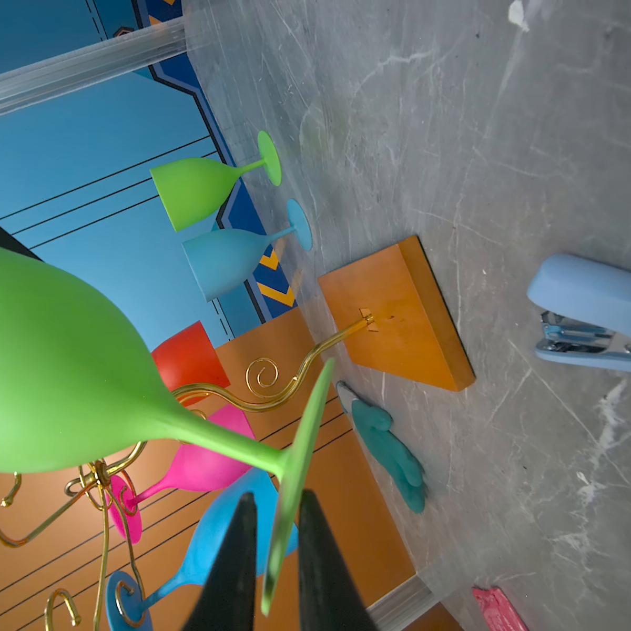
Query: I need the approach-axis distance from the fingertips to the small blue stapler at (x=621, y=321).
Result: 63mm
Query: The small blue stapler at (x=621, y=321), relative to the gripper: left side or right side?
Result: right
